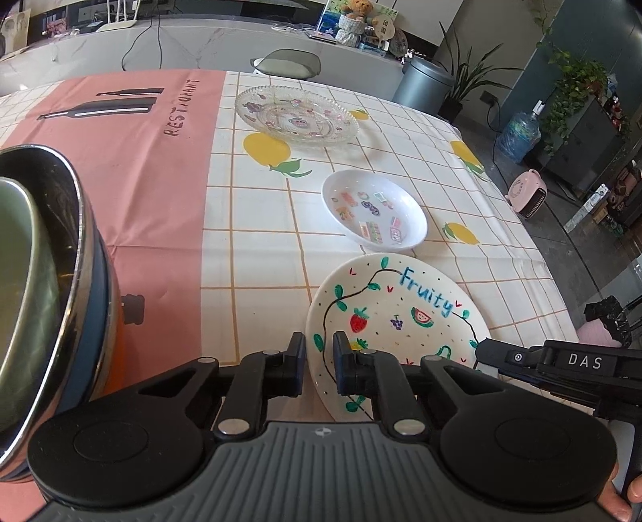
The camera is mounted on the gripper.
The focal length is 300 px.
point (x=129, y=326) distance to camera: 5.7 in
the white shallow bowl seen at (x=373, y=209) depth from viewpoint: 10.3 in
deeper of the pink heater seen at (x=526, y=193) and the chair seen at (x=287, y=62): the pink heater
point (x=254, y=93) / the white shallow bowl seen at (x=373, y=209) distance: 8.5 in
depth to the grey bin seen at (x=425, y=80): 45.8 in
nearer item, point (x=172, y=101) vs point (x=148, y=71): point (x=172, y=101)
